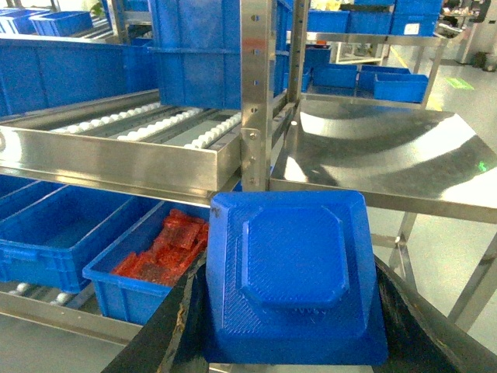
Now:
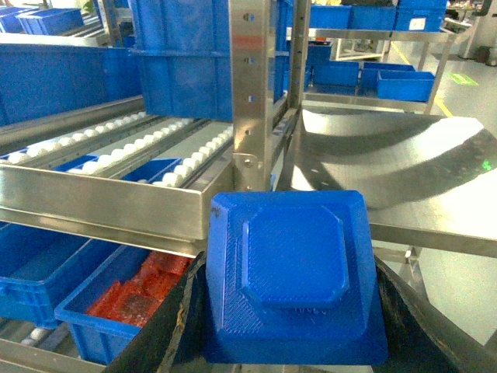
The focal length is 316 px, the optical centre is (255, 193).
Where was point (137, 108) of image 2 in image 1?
[154, 99]
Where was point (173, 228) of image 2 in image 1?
[191, 182]
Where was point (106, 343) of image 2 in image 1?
[127, 299]
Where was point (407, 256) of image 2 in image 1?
[396, 241]
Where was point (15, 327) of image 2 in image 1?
[43, 292]
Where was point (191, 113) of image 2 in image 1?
[202, 104]
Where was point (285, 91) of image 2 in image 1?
[285, 88]
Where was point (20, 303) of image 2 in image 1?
[49, 269]
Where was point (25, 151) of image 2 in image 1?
[65, 128]
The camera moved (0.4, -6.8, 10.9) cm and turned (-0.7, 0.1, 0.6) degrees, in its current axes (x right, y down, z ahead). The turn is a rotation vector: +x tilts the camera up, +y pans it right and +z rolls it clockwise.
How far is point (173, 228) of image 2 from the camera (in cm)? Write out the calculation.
In image 1: (191, 182)
Lens distortion: small
With the camera's turn undone = (191, 182) rotated by (0.7, -0.1, -0.6) degrees = (190, 179)
Parallax in y = 179 − 228 = -49 px
Pixels from centre = 179 − 193 = -14 px
Depth = (focal length × move down − pixels from centre × move ahead) ÷ parallax = (316 × (-6.8) − (-14) × 10.9) ÷ (-49) = (-2148.8 − (-152.6)) ÷ (-49) = -1996.2 ÷ (-49) = 40.7 cm
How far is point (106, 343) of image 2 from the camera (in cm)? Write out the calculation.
In image 1: (127, 299)
Lens distortion: small
With the camera's turn undone = (127, 299) rotated by (0.7, -0.1, -0.6) degrees = (128, 296)
Parallax in y = 296 − 343 = -47 px
Pixels from centre = 296 − 193 = 103 px
Depth = (focal length × move down − pixels from centre × move ahead) ÷ parallax = (316 × (-6.8) − 103 × 10.9) ÷ (-47) = (-2148.8 − 1122.7) ÷ (-47) = -3271.5 ÷ (-47) = 69.6 cm
